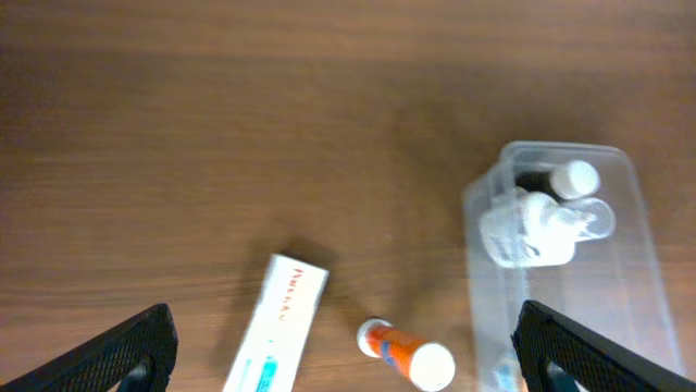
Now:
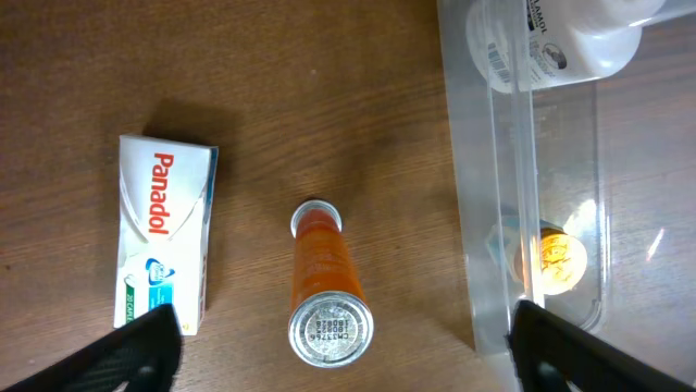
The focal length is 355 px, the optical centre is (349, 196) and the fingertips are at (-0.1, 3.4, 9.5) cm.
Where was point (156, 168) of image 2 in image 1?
[292, 277]
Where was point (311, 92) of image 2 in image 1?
[385, 247]
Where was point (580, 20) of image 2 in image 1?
[546, 234]
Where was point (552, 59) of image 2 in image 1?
[532, 250]
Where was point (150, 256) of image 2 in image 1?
[270, 338]
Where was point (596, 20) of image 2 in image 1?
[554, 235]
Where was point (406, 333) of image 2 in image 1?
out of view
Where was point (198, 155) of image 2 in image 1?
[318, 273]
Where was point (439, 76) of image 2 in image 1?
[464, 250]
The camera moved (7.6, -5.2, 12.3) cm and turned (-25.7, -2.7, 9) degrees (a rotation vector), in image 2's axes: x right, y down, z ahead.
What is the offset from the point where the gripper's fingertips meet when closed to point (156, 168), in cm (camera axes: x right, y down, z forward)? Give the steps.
Match in image 1: (292, 277)
Lens distortion: small
Corrected for the turn = (292, 277) rotated by (25.7, 2.7, -9) degrees = (310, 122)
Shift in x = 310 - 156 = 154 px
Pixels from centre = 310 - 349 = -39 px
Depth = (focal length * move right - pixels from centre * move ahead) / shift = (355 * 7.6 - (-39) * 12.3) / 154 = (2698 - (-479.7)) / 154 = 3177.7 / 154 = 20.6 cm
Right of the camera = (x - centre x) * depth / focal length = (156 - 349) * 20.6 / 355 = -11.2 cm
Down from the camera = (y - centre y) * depth / focal length = (168 - 196) * 20.6 / 355 = -1.6 cm
From the fingertips = (right, down, depth) - fingertips = (-11.2, -1.6, 20.6) - (-0.1, 3.4, 9.5) = (-11.1, -5.0, 11.1) cm
Between the fingers? no
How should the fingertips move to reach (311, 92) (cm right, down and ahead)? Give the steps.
Match in image 1: (385, 247)
Lens distortion: small
Corrected for the turn = (385, 247) rotated by (25.7, 2.7, -9) degrees = (399, 76)
Shift in x = 399 - 311 = 88 px
Pixels from centre = 399 - 349 = 50 px
Depth = (focal length * move right - pixels from centre * move ahead) / shift = (355 * 7.6 - 50 * 12.3) / 88 = (2698 - 615) / 88 = 2083 / 88 = 23.7 cm
Right of the camera = (x - centre x) * depth / focal length = (311 - 349) * 23.7 / 355 = -2.5 cm
Down from the camera = (y - centre y) * depth / focal length = (92 - 196) * 23.7 / 355 = -6.9 cm
From the fingertips = (right, down, depth) - fingertips = (-2.5, -6.9, 23.7) - (-0.1, 3.4, 9.5) = (-2.4, -10.3, 14.2) cm
Between the fingers? no
